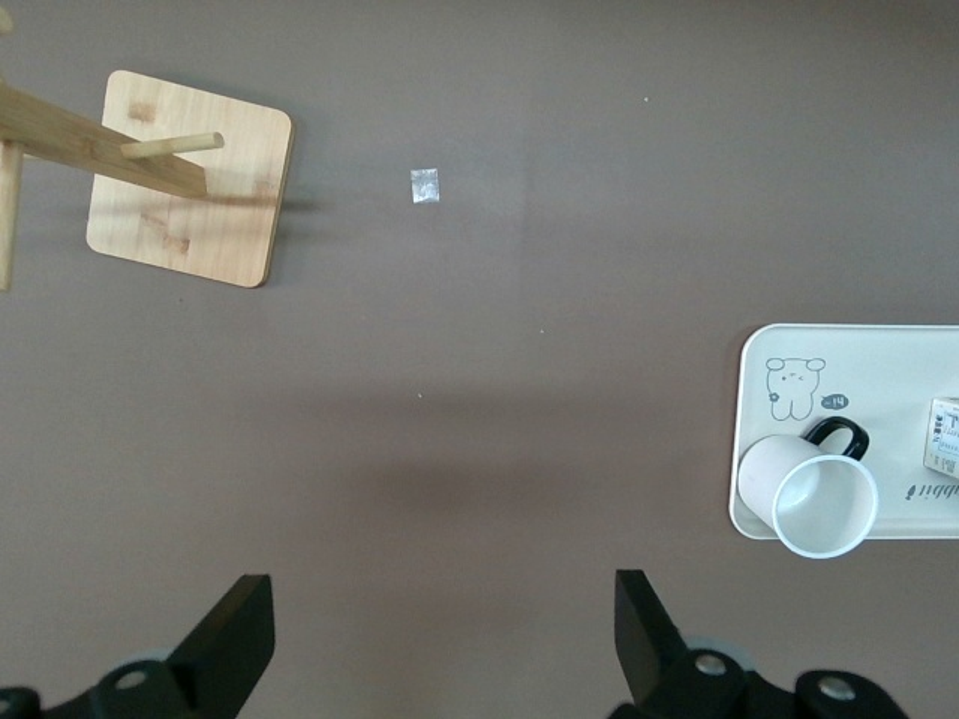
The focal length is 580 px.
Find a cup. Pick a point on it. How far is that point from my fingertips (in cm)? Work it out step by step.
Where the fingertips would meet: at (447, 585), depth: about 16.4 cm
Cup: at (817, 498), depth: about 56.9 cm
Ahead = object depth - fingertip depth = 56.9 - 16.4 = 40.5 cm
Right of the fingertips: about 33.9 cm
Down from the fingertips: about 6.8 cm
Straight-line distance = sqrt(ahead^2 + right^2 + down^2) = sqrt(40.5^2 + 33.9^2 + 6.8^2) = 53.3 cm
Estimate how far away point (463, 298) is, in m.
0.551
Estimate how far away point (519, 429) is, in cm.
57.1
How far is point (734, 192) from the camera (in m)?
0.544
